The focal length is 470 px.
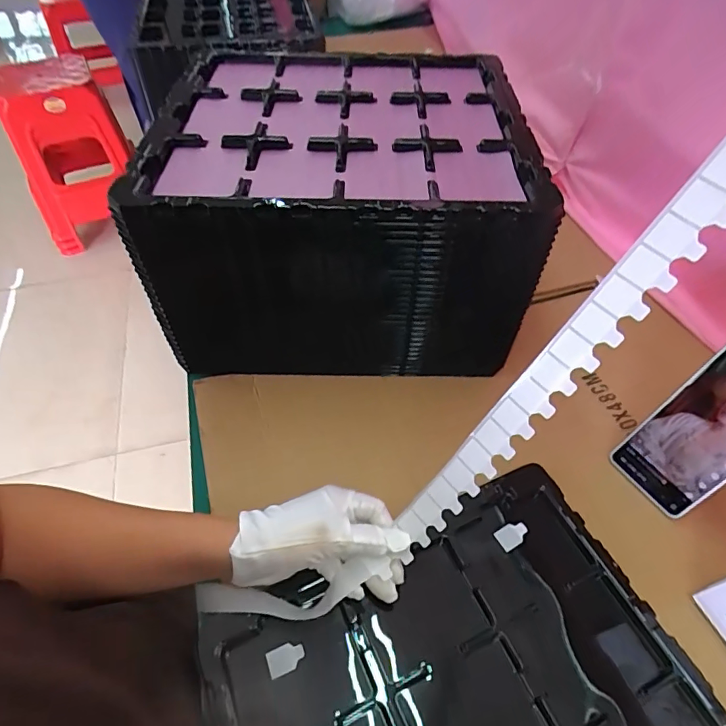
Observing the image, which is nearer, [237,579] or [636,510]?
[237,579]

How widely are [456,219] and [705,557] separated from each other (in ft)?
1.202

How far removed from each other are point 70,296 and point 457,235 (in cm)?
157.7

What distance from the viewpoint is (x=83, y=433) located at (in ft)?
4.913

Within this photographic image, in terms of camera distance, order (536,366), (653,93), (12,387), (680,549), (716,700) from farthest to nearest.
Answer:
(12,387), (653,93), (680,549), (716,700), (536,366)

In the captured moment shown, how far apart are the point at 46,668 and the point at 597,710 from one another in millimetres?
363

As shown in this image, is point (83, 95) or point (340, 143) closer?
point (340, 143)

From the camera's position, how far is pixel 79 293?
61.76 inches

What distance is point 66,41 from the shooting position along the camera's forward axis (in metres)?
1.620

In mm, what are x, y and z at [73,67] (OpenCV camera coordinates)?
(-705, -721, 1150)

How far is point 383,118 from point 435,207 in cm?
16.3

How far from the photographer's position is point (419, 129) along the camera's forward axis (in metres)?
0.457

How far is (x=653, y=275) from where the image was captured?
26.4 cm

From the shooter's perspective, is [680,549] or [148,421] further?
[148,421]

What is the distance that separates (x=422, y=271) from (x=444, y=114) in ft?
0.635

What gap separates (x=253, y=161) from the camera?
0.427 meters

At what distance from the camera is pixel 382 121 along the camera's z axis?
0.475m

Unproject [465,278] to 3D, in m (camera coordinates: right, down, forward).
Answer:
(0.093, -0.077, 0.428)

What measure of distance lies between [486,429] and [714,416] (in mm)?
227

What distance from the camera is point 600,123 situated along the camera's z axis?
0.666 meters

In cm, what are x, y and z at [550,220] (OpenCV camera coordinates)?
(15.3, -11.6, 38.6)

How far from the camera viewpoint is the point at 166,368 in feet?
5.277

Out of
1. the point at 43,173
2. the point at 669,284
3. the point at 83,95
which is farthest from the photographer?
the point at 43,173
